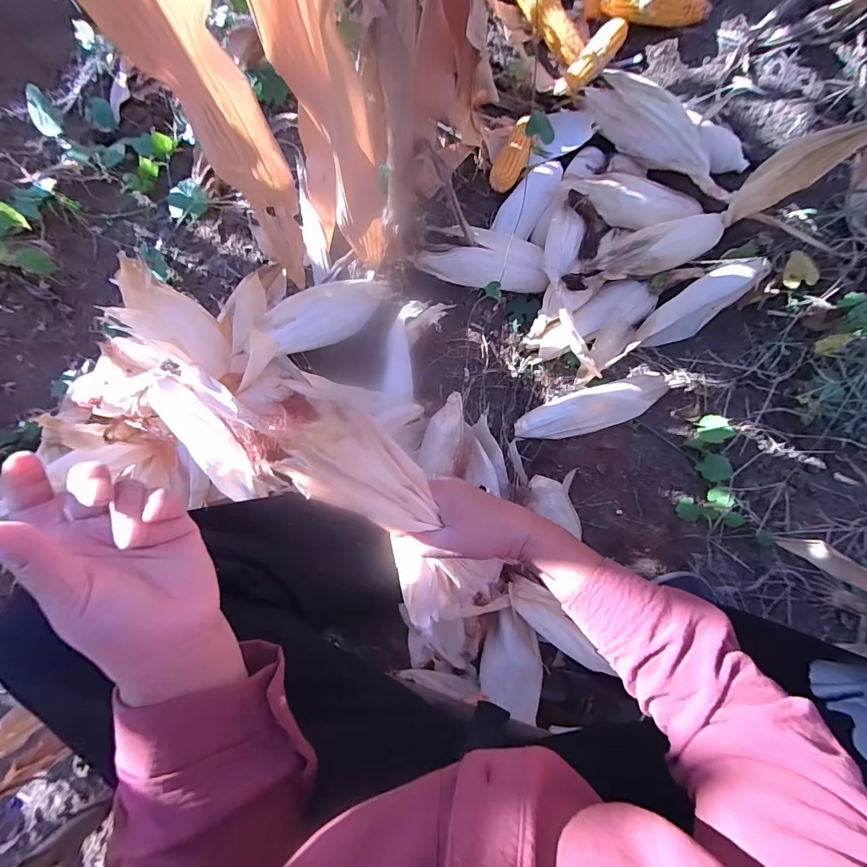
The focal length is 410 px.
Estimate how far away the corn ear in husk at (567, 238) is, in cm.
68.5
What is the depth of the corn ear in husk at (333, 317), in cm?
64.7
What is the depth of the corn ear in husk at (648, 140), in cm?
66.4
